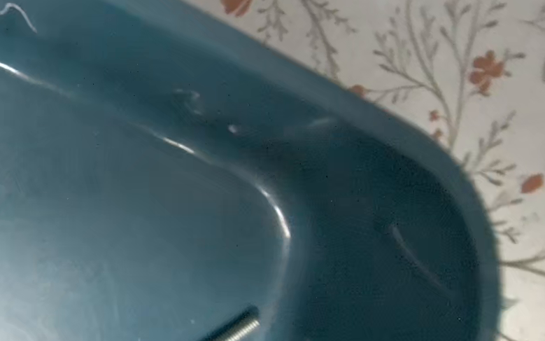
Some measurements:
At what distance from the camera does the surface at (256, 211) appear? The camera is 17.1 cm from the surface at (256, 211).
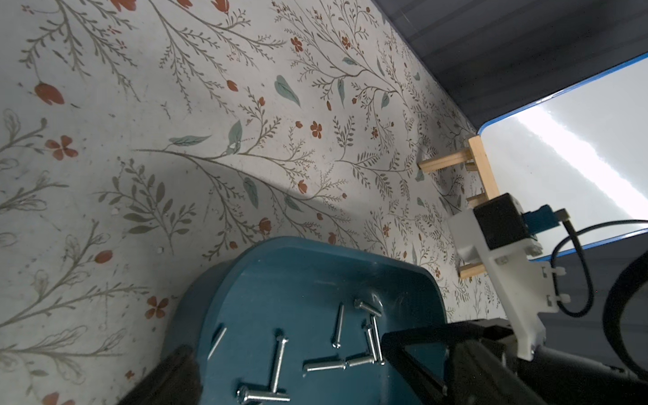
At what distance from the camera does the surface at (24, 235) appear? The camera is 13.6 cm from the surface at (24, 235).
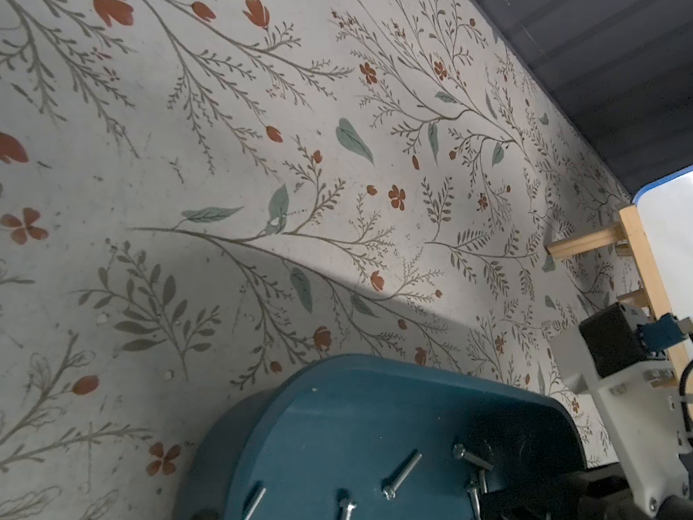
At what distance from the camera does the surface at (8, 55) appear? The camera is 17.8 cm from the surface at (8, 55).
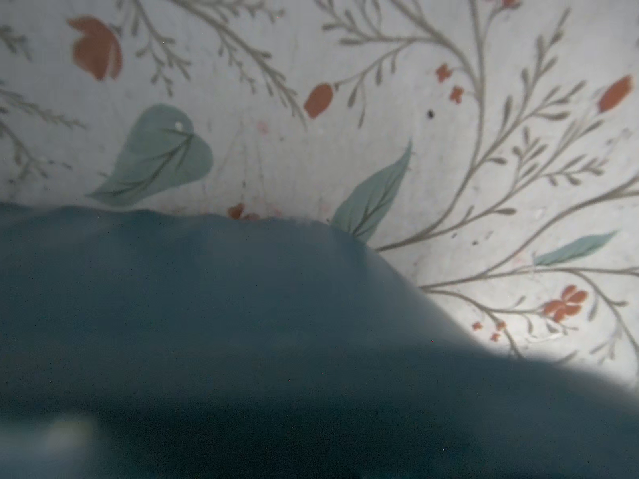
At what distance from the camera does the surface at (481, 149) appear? The camera is 8.5 cm from the surface at (481, 149).
